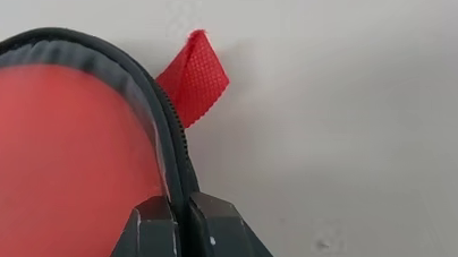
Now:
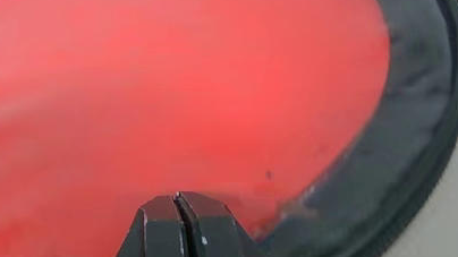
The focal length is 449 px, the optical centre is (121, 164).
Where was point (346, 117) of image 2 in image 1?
out of view
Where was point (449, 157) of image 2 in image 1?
out of view
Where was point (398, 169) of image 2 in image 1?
out of view
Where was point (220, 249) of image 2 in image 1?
on the gripper
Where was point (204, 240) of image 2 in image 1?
on the gripper
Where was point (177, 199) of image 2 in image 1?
on the gripper
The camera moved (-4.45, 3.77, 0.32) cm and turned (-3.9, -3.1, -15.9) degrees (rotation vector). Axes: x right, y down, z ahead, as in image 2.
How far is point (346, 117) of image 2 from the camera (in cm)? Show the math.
In image 1: out of view, so can't triangulate
Estimated depth ≈ 11.2 cm
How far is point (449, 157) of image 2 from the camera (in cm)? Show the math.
In image 1: out of view, so can't triangulate
Estimated depth ≈ 10.7 cm
